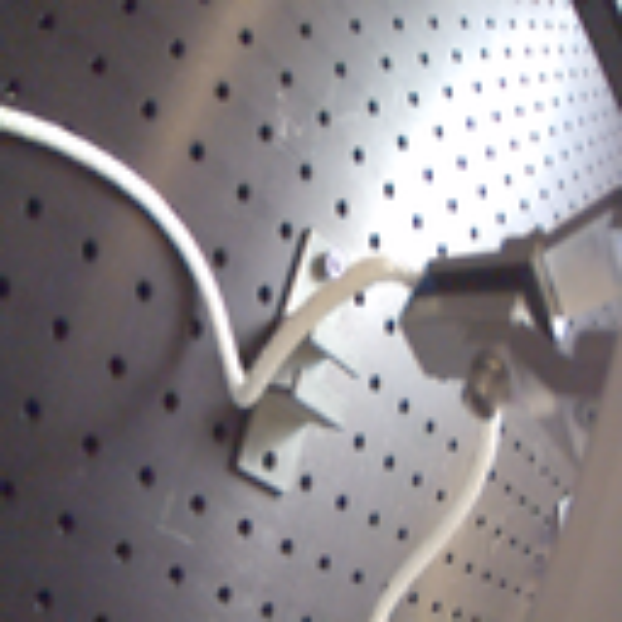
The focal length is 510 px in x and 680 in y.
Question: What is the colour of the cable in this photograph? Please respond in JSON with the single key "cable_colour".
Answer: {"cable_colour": "white"}

Question: Is the gap between the camera and the pronged fixture at (308,376) smaller than 6 inches? Return JSON.
Answer: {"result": false}

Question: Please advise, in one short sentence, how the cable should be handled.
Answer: Guide the cable gently and avoid pulling it tight or kinking it at the sharp bend.

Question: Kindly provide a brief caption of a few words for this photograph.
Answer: Cable routed through a pronged fixture on a perforated board

